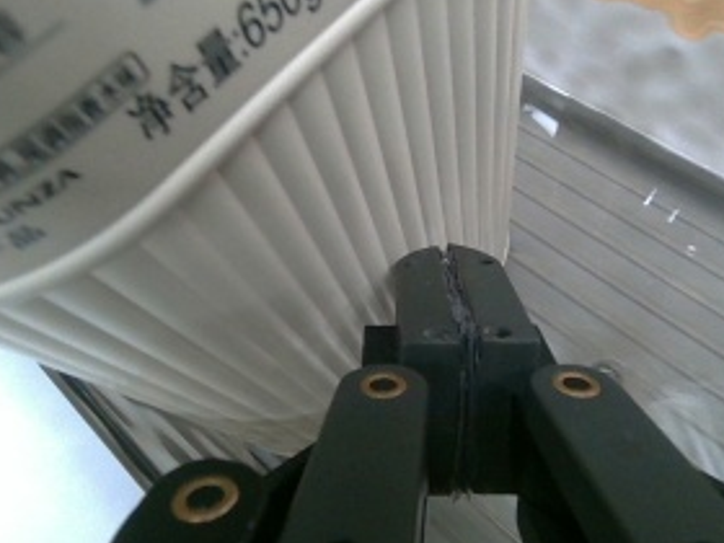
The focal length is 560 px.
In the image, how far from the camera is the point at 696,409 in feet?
0.461

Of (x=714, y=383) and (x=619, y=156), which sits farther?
(x=619, y=156)

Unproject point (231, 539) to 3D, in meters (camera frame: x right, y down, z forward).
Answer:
(-0.012, 0.025, 0.054)

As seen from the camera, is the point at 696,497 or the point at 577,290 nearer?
the point at 696,497

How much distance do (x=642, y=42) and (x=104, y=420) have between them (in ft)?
0.619

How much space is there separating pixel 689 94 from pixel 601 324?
69 millimetres

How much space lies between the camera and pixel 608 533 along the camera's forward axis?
51 millimetres

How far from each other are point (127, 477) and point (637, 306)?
15.2cm

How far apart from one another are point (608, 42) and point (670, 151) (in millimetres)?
40

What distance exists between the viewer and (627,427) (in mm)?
62

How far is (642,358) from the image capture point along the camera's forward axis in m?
0.148

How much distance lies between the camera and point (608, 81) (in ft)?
0.553

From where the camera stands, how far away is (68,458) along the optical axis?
16.8cm

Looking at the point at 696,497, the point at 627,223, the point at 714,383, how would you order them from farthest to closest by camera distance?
the point at 627,223, the point at 714,383, the point at 696,497

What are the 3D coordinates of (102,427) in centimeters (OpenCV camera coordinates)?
(-7.7, 4.6, 17.0)

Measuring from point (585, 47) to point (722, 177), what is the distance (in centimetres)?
5.7

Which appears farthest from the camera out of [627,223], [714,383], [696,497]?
[627,223]

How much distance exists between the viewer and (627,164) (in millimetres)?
172

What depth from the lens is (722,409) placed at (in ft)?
0.457

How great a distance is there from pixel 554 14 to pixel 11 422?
206mm

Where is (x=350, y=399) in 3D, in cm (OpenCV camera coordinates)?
(-0.1, 1.6, 7.0)

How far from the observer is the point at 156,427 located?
0.167 m

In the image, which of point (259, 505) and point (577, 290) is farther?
point (577, 290)
